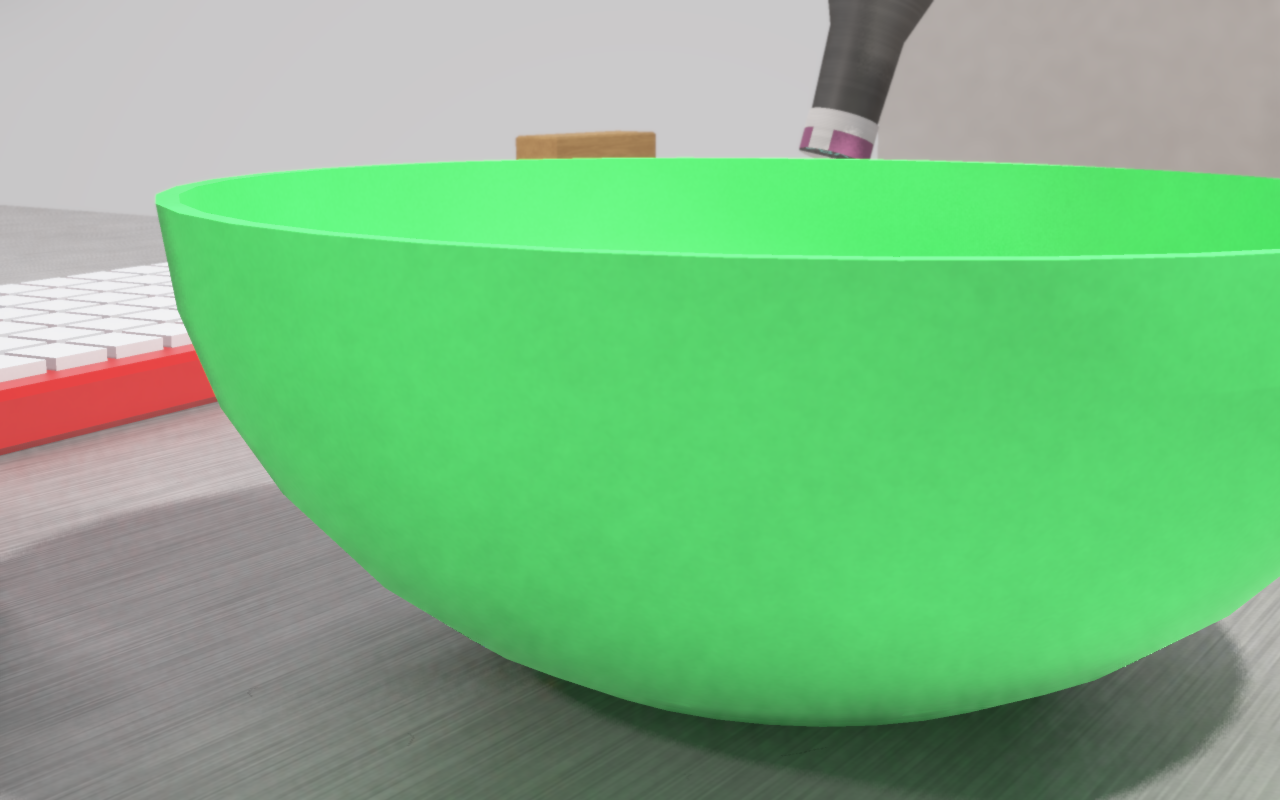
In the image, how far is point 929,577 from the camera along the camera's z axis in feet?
0.590

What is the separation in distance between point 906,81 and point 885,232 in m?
4.953

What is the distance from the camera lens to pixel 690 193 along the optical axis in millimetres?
335

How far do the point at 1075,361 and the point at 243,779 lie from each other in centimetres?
10.8

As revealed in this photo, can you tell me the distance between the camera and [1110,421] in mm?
171

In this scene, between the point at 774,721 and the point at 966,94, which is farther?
the point at 966,94

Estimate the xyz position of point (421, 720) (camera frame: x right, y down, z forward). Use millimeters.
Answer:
(-28, 41, 225)

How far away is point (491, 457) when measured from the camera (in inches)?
7.10

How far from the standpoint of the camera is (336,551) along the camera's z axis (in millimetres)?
303

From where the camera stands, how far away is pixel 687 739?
0.219 meters

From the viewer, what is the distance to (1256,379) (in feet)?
0.573

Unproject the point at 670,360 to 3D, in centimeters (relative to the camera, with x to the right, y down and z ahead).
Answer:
(0.3, -0.4, 16.8)

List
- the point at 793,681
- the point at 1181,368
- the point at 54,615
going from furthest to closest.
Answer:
the point at 54,615 → the point at 793,681 → the point at 1181,368

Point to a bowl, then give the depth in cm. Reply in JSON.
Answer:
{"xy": [764, 412], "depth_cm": 16.8}

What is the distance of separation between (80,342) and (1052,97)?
4.346m

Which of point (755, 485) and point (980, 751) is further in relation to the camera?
point (980, 751)

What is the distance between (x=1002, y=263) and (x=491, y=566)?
0.218 ft

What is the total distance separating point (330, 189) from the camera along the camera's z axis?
29.2cm
